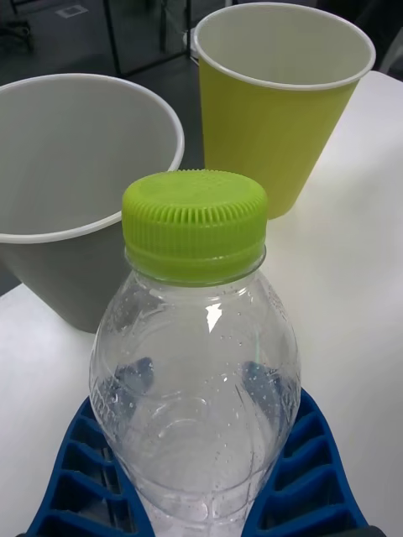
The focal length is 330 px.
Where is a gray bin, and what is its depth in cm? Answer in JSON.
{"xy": [75, 219], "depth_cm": 44.6}
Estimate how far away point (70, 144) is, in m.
0.373
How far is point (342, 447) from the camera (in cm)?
35.8
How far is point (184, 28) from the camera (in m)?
2.441
